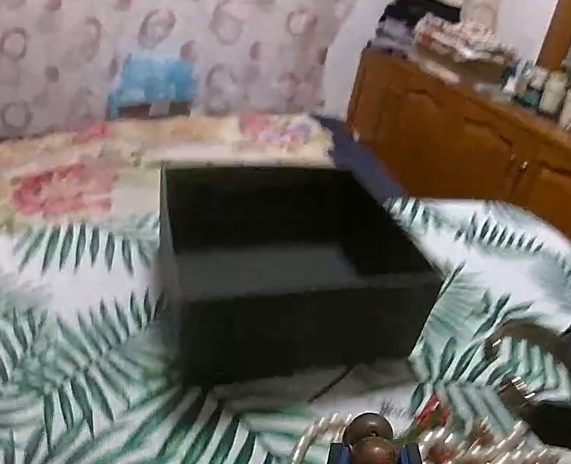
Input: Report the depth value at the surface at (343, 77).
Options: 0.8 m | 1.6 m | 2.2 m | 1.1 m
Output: 2.2 m
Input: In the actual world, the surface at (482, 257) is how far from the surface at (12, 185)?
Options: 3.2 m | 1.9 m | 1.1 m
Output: 1.1 m
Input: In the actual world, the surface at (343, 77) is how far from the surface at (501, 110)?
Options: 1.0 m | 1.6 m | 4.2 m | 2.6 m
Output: 1.0 m
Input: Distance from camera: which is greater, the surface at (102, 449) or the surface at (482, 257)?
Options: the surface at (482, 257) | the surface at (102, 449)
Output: the surface at (482, 257)
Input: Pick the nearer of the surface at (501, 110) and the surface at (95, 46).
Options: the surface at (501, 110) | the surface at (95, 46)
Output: the surface at (501, 110)
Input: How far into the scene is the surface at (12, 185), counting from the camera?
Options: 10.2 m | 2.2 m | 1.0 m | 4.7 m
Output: 1.0 m
